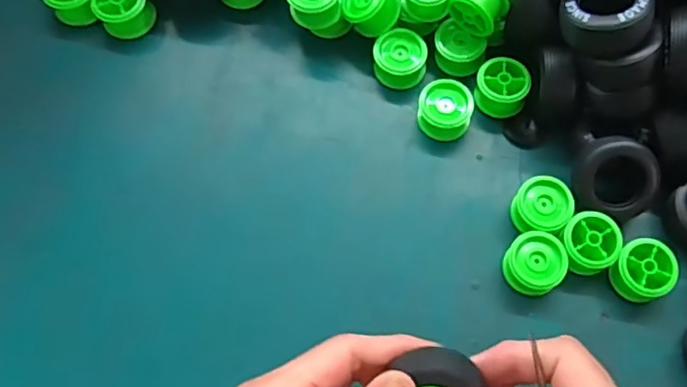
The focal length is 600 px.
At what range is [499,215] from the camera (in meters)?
0.361

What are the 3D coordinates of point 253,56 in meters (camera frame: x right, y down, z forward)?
(-0.057, -0.092, 0.418)

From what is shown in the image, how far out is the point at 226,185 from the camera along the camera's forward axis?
38.6 cm

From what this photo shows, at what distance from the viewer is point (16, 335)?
1.201 ft

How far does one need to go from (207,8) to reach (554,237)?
284 mm

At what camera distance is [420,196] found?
1.216ft

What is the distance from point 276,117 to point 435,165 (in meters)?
0.107

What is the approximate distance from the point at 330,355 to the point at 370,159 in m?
0.160

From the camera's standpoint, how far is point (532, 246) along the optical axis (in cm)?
33.5

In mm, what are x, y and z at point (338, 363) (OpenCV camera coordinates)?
(-1, 71, 252)

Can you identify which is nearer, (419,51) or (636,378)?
(636,378)

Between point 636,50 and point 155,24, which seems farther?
point 155,24

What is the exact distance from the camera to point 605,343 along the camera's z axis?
33.1 centimetres

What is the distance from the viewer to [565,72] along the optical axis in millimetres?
337

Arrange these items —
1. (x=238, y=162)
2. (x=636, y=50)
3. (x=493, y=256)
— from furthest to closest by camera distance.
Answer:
(x=238, y=162)
(x=493, y=256)
(x=636, y=50)

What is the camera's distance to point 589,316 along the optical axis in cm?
33.6

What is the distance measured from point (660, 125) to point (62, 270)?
36.4 centimetres

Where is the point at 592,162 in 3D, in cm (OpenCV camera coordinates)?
(14.6, -1.8, 33.1)

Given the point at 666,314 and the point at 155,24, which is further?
the point at 155,24

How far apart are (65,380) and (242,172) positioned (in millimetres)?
151

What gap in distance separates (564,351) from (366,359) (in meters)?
0.084

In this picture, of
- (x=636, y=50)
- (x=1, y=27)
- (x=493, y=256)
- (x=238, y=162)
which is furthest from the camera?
(x=1, y=27)

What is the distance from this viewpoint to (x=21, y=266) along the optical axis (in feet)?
1.261
